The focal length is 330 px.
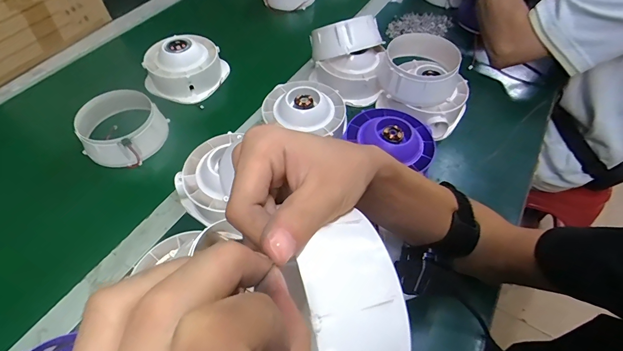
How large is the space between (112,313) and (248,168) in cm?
9.2

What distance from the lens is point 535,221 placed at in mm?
1227

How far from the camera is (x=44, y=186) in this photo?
3.311 feet

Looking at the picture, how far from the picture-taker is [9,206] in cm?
95.2

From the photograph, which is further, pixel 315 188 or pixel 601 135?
pixel 601 135

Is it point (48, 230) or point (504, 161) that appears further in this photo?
point (48, 230)

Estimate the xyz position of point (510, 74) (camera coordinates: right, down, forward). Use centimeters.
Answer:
(37.9, -19.2, 63.1)

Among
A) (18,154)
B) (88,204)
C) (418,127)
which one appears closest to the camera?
(418,127)

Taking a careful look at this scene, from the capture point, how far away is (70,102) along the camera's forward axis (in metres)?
0.95

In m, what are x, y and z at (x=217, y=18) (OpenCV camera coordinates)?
(-0.289, -0.486, 1.024)

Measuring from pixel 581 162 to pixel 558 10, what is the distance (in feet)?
1.21

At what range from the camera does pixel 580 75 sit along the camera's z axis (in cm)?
55.3

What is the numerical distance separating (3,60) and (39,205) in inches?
23.02

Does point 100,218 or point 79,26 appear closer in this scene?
point 79,26

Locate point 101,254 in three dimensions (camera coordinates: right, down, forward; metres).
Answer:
(-0.698, 0.264, 1.103)

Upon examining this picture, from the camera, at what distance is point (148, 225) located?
44.2 cm

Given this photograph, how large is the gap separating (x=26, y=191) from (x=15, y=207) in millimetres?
52

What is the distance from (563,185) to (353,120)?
587mm

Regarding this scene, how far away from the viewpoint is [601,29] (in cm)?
48.4

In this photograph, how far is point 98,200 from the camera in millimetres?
1108

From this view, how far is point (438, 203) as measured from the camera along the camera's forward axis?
0.29 m

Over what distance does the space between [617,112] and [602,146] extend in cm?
8.0

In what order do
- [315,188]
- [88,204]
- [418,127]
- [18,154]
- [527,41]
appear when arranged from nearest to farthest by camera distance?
[315,188] < [418,127] < [527,41] < [18,154] < [88,204]
